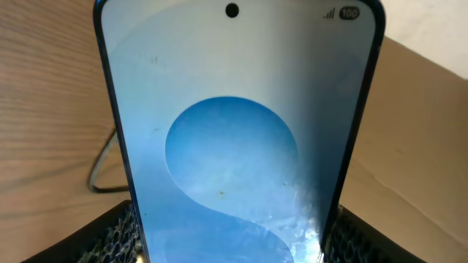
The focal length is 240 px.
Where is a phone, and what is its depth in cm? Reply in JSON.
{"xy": [239, 74], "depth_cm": 6.6}
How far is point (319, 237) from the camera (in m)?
0.087
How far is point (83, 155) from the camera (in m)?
0.221
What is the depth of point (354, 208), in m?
0.845
